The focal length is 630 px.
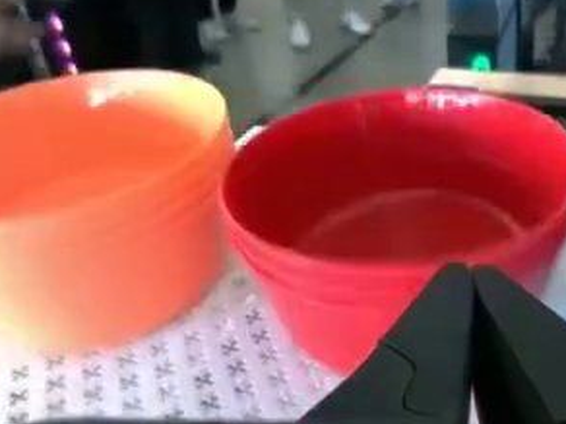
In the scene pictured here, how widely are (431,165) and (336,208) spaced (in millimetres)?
45

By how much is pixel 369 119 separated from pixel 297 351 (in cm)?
9.8

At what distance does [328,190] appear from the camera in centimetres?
27.1

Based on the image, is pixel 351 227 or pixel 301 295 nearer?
pixel 301 295

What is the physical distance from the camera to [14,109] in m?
0.296

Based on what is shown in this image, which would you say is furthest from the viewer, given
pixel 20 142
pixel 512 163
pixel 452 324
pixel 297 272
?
pixel 20 142

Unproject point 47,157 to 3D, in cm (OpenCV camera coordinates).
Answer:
(-10.2, -2.5, 30.8)

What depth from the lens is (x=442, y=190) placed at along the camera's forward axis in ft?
0.875

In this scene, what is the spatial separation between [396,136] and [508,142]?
0.050 m

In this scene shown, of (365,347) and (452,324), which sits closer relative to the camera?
(452,324)

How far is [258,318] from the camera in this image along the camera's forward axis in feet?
0.809

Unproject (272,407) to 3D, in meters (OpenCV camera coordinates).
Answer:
(-0.002, 0.063, 0.209)

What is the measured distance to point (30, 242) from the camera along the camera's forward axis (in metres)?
0.220

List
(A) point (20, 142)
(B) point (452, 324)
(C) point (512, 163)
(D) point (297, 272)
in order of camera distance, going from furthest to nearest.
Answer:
1. (A) point (20, 142)
2. (C) point (512, 163)
3. (D) point (297, 272)
4. (B) point (452, 324)

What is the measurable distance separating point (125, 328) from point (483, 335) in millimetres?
185

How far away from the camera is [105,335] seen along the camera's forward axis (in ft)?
0.811

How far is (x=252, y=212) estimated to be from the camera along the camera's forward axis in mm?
239

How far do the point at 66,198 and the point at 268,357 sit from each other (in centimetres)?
13.2

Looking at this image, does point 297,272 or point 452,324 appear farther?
point 297,272

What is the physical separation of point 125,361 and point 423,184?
13.6 cm

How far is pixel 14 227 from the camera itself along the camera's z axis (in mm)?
216

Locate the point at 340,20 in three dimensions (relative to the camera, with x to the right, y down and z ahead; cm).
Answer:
(29.8, -99.4, 323.5)

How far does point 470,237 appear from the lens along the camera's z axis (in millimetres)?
244
